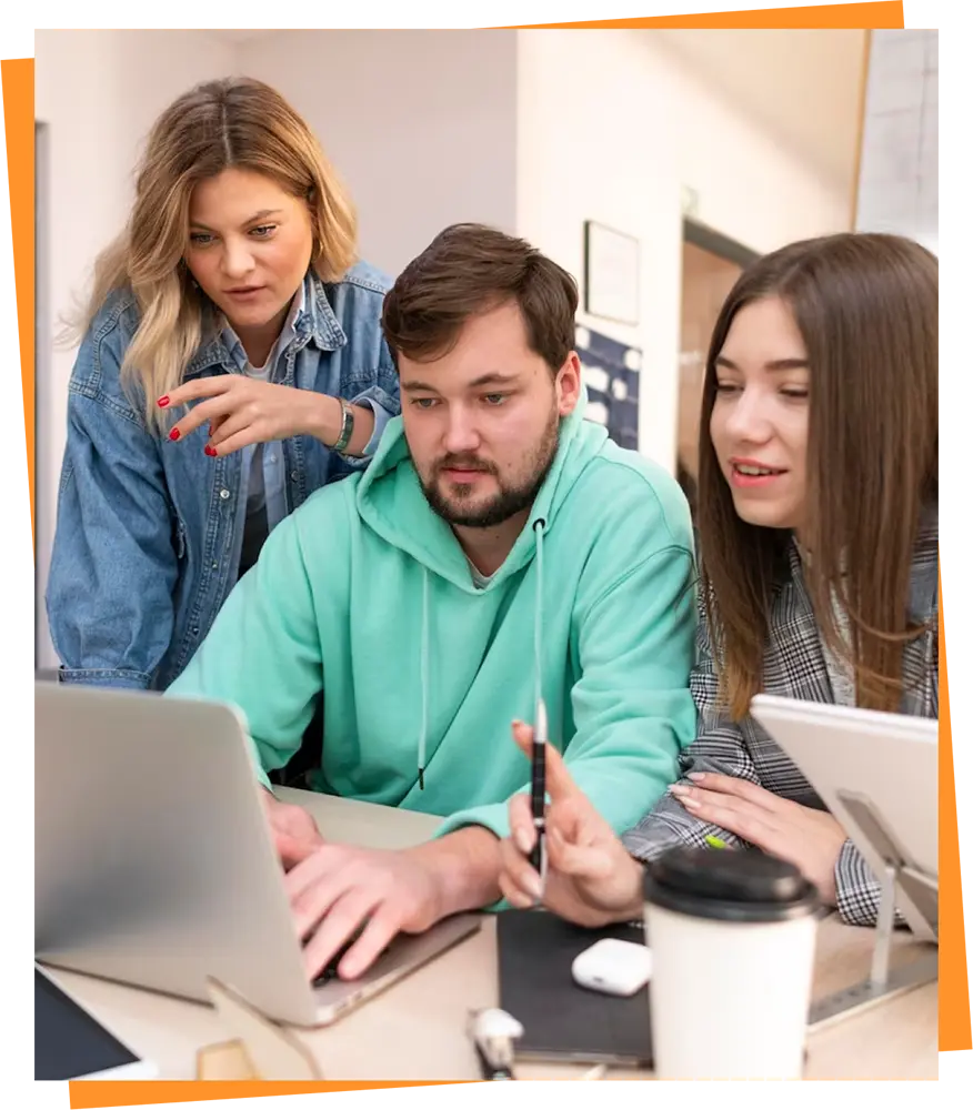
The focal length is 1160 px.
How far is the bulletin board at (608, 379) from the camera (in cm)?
355.9
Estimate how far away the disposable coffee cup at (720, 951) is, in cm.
65.2
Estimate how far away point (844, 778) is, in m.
0.807
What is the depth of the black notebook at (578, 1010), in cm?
81.0
